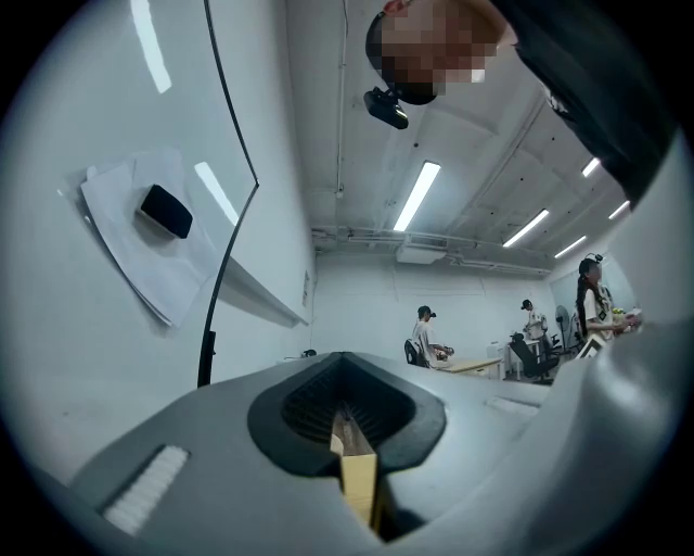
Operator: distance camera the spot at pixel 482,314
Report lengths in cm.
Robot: 361.0
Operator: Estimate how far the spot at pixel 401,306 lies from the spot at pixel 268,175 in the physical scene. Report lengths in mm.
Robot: 3369
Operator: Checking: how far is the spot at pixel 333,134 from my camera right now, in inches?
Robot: 62.5
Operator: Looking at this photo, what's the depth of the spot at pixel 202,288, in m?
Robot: 0.328
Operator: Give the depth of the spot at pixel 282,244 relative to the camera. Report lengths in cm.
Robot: 143.0
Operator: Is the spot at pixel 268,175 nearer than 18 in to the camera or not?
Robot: no
